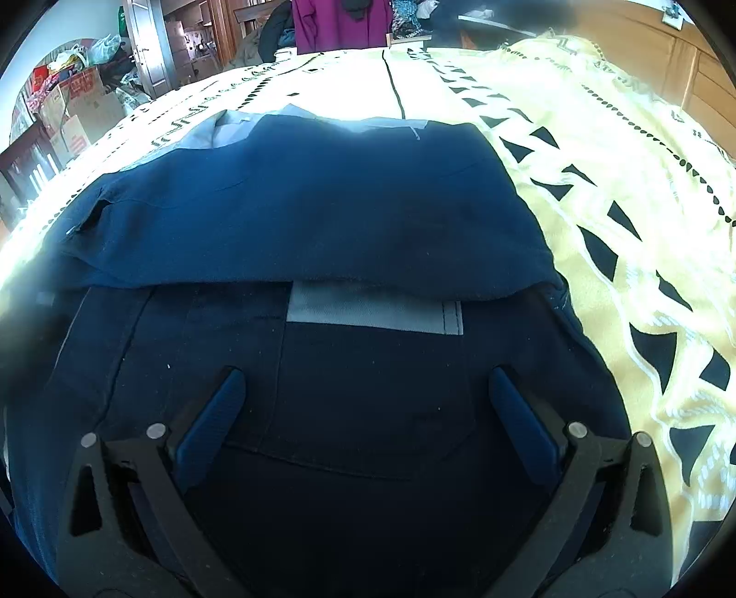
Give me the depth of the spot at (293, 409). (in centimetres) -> 9.4 cm
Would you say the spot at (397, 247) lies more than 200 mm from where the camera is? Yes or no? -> no
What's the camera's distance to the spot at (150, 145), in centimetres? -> 33.1 cm
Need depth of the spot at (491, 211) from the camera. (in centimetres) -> 13.1 cm
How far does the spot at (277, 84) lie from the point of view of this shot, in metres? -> 0.413 m
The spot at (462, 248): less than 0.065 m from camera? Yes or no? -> no
